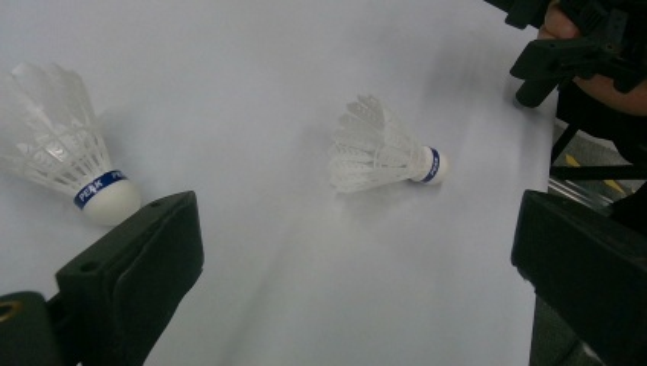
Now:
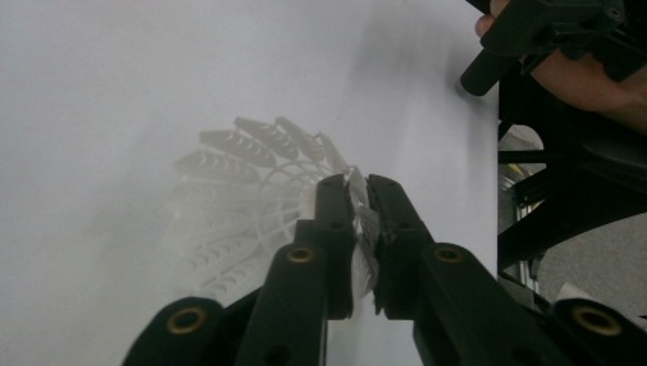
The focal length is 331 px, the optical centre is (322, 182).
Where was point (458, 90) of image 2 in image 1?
[514, 103]
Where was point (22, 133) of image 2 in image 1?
[238, 133]
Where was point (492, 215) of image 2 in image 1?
hidden
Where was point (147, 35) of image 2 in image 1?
[292, 76]
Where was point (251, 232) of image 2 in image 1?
[359, 192]
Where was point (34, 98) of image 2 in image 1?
[241, 115]
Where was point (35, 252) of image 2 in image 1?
[251, 193]
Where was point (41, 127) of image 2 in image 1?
[246, 130]
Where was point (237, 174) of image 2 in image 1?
[349, 158]
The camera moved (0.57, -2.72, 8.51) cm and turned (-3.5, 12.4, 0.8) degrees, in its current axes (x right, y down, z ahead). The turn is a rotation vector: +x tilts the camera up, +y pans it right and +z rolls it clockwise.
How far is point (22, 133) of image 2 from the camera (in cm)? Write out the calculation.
Match in image 1: (238, 133)
Lens distortion: small
With the camera's turn undone = (238, 133) rotated by (3.5, -12.4, -0.8) degrees = (153, 109)
Parallax in x = 153 - 22 = 131 px
Pixels from centre = 153 - 322 = -169 px
Depth = (focal length * move right - pixels from centre * move ahead) / parallax = (331 * 0.57 - (-169) * 8.51) / 131 = (188.67 - (-1438.19)) / 131 = 1626.86 / 131 = 12.4 cm
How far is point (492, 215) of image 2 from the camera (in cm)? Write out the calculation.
Match in image 1: hidden, so can't triangulate
Estimated depth: about 20.8 cm
